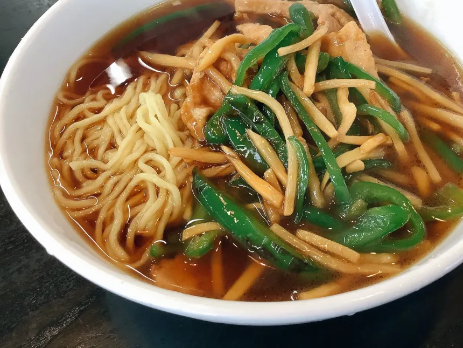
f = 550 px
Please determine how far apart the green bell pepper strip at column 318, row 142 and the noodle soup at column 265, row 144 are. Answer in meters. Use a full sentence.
The real-world distance between the green bell pepper strip at column 318, row 142 and the noodle soup at column 265, row 144 is approximately 0.021 meters.
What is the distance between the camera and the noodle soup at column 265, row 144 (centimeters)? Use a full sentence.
From the viewpoint of this photo, the noodle soup at column 265, row 144 is 21.0 centimeters away.
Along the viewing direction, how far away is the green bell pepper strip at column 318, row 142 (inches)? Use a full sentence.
In camera coordinates, the green bell pepper strip at column 318, row 142 has a depth of 8.1 inches.
